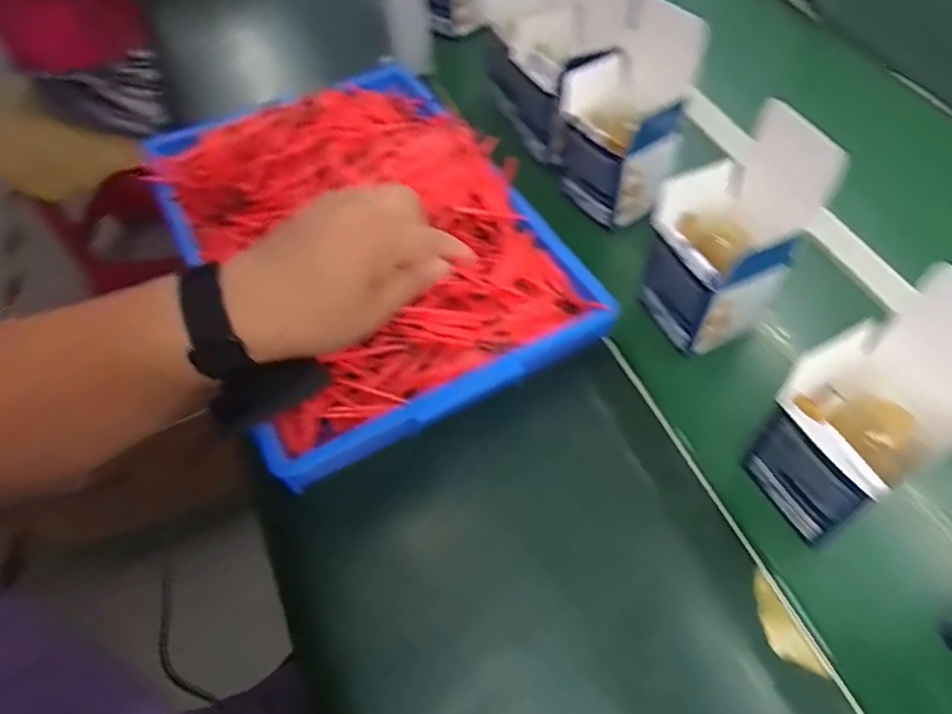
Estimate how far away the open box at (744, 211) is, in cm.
48.5
